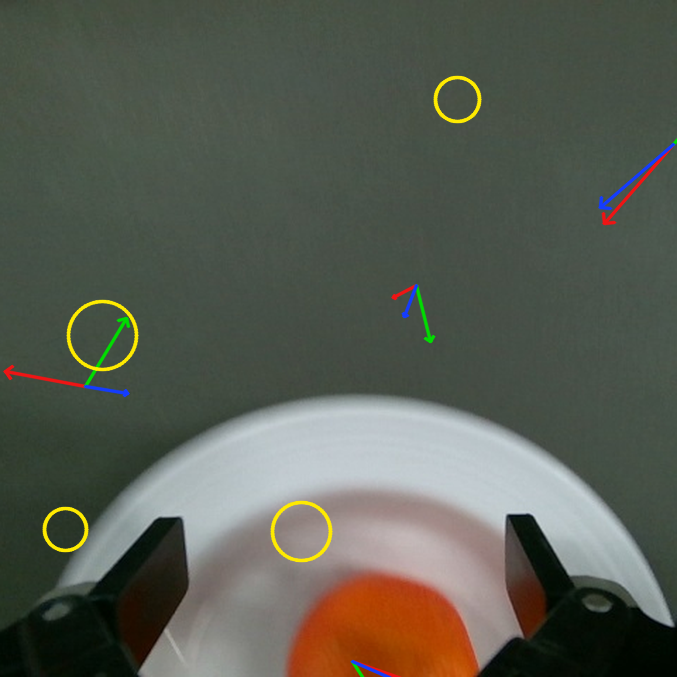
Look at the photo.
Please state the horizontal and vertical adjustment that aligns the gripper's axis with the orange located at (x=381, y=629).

Right 0.4 in, down 1.7 in.

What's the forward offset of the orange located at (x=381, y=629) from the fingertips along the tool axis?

About 1.0 in.

